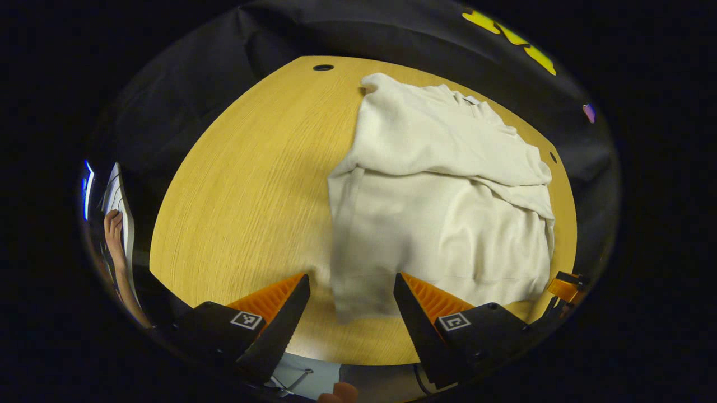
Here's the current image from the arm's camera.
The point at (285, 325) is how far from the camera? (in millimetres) 78 millimetres
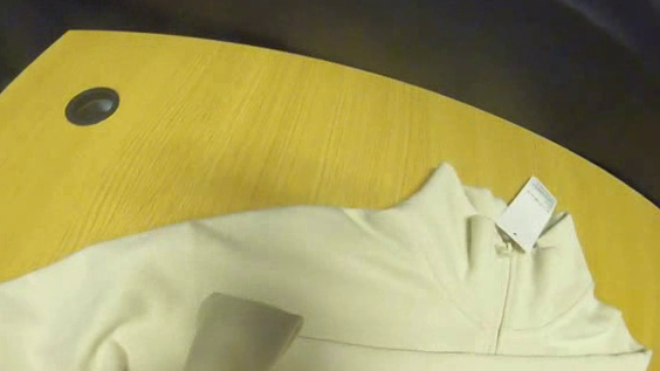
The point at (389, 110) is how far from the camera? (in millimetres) 364 millimetres
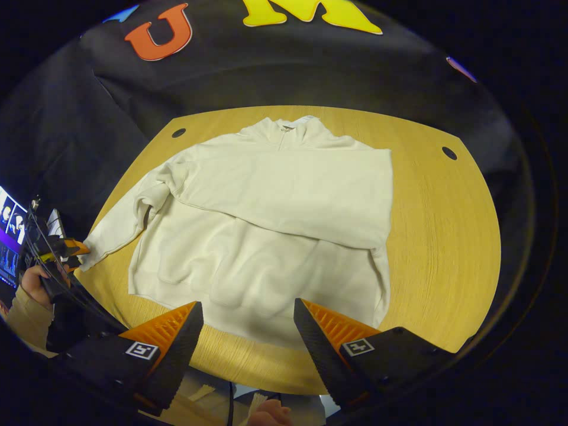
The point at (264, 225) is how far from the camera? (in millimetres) 291 millimetres
